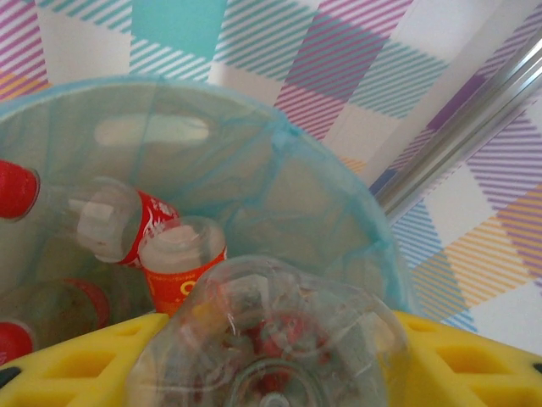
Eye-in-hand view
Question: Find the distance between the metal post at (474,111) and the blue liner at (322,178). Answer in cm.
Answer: 29.1 cm

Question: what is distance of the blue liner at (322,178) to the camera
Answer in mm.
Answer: 262 mm

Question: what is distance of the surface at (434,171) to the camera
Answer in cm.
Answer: 48.8 cm

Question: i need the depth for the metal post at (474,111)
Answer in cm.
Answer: 42.2 cm

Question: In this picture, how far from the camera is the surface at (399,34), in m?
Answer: 0.358 m

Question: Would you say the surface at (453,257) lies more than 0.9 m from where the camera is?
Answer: No

